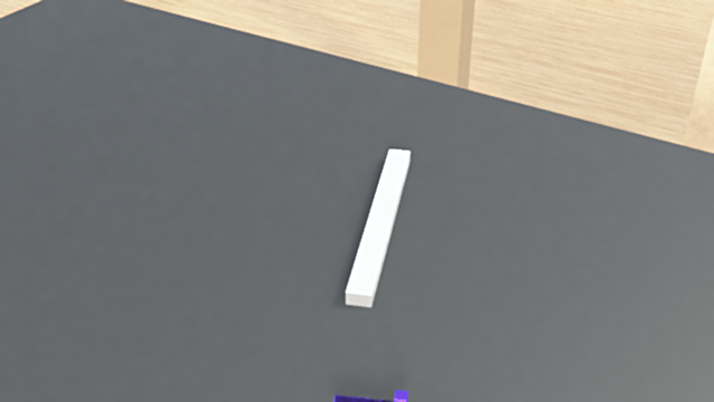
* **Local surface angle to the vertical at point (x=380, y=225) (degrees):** 90 degrees
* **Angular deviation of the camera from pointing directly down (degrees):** 56 degrees
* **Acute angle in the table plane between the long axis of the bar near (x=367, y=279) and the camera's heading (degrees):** 11 degrees
